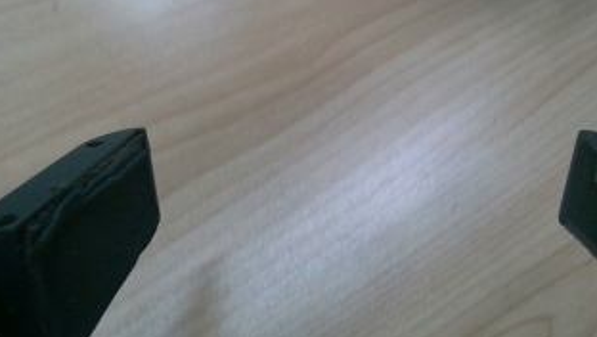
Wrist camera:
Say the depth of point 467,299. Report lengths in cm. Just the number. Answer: 12.4
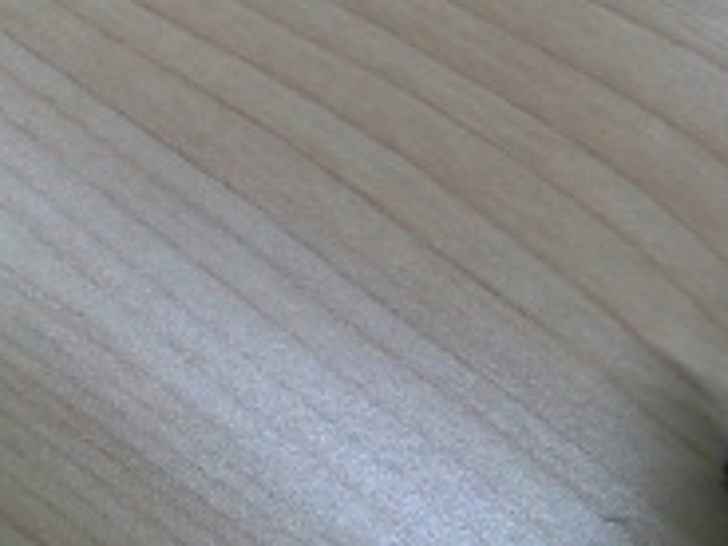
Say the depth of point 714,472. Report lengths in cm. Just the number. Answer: 10.3
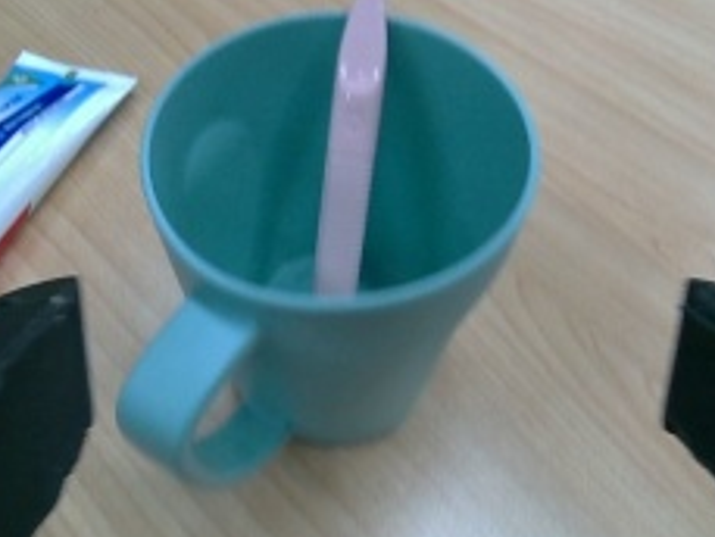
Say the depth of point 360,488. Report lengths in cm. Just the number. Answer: 20.5
